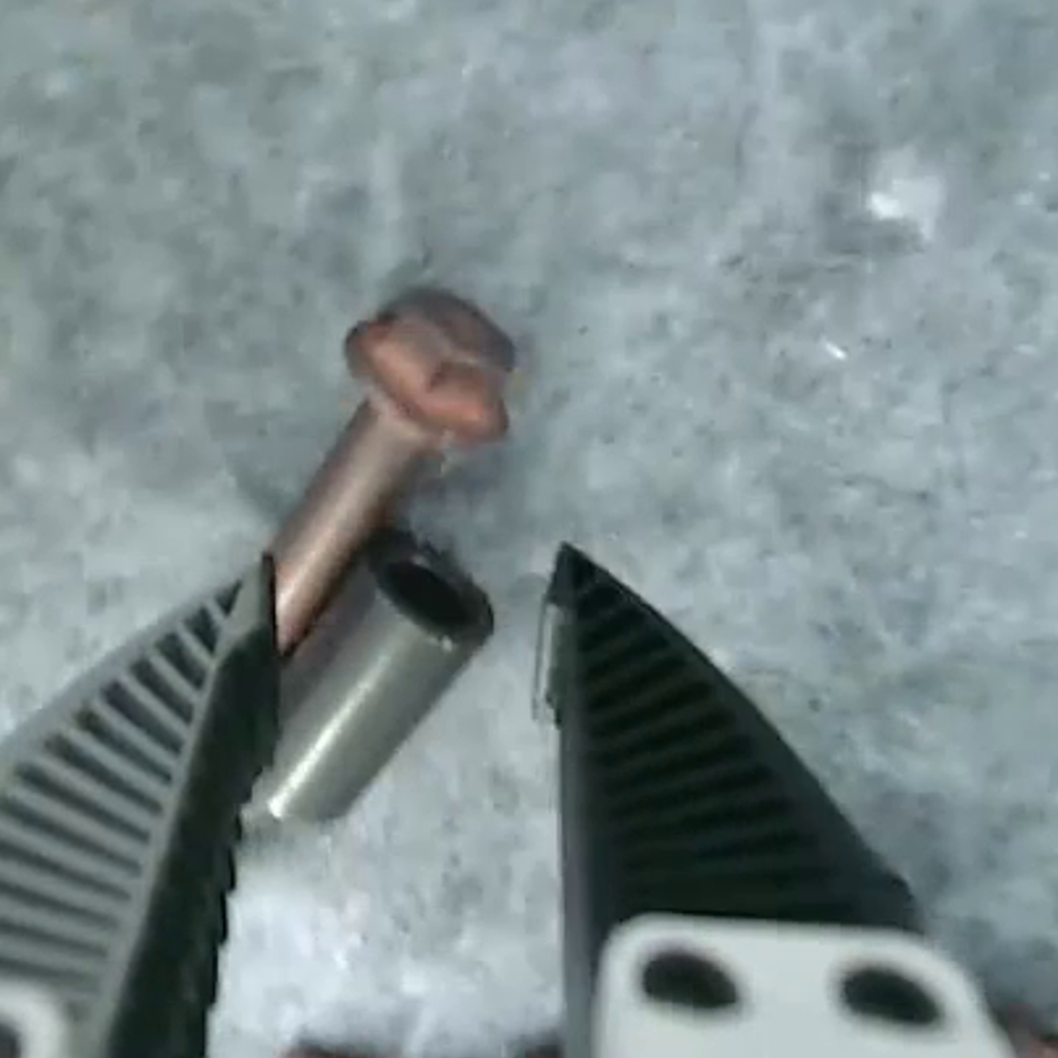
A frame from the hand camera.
Q1. With the camera turning leftward, would whatever is at the centre of the current view leave the shot earlier or later than the sleeve at pixel (368, 689)?
A1. earlier

Q2. Cropping away the upper part of the picture bit by bit, which of the sleeve at pixel (368, 689) or the bolt at pixel (395, 426) is the last to remain?
A2. the sleeve

Q3. If you counted objects on each side of the photo's vertical midline, which side's count, right or left, would include the sleeve at pixel (368, 689)?
A3. left

